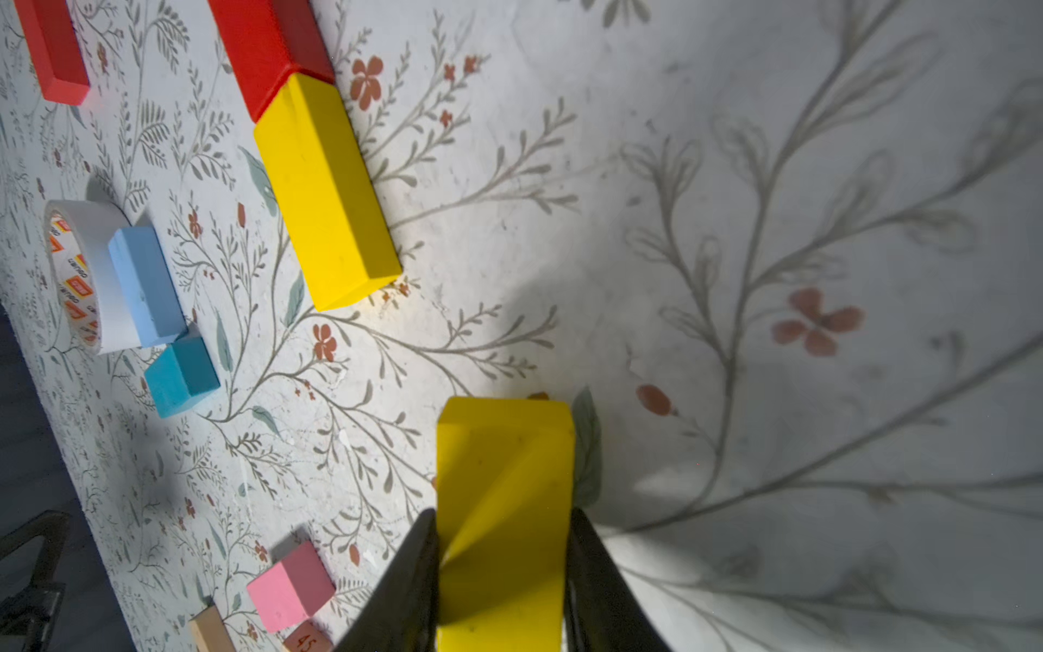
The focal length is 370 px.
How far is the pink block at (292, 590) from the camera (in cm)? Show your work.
Physical size ≈ 2.9 cm
Edges: (274, 566), (311, 615)
Size in pixels = √((311 − 274)² + (615 − 566)²) = 61 px
Distance from the camera = focal length × physical size ÷ size in pixels = 370 × 2.9 ÷ 61 = 17.6 cm
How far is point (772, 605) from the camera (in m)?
0.082
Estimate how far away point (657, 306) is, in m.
0.082
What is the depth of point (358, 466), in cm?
15.4
